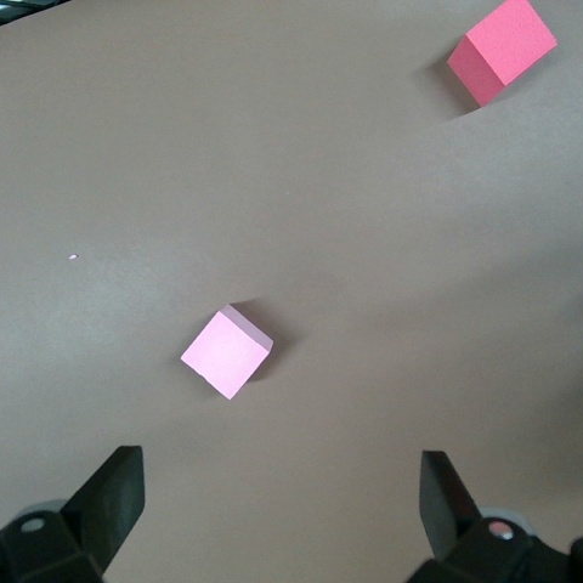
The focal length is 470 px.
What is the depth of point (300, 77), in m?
0.48
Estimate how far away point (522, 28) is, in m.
0.42
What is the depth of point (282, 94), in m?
0.48
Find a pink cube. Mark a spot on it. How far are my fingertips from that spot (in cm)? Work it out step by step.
Where the fingertips would meet: pixel (282, 474), depth ≈ 16.4 cm
Pink cube: pixel (504, 45), depth ≈ 42.0 cm
Ahead = object depth − fingertip depth = 42.0 − 16.4 = 25.6 cm
Right of the fingertips ≈ 18.4 cm
Down from the fingertips ≈ -28.9 cm
Straight-line distance = √(ahead² + right² + down²) = √(25.6² + 18.4² + (-28.9)²) = 42.8 cm
